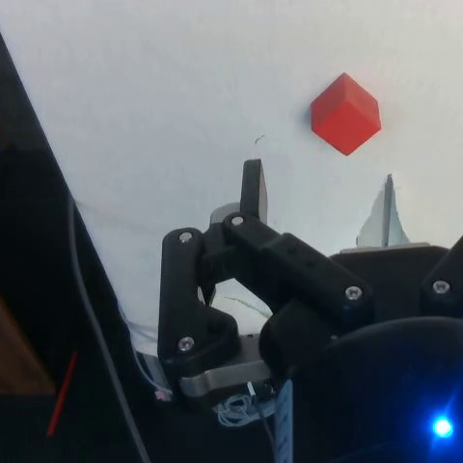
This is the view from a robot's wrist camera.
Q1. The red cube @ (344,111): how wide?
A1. The red cube @ (344,111) is approximately 0.067 m in width.

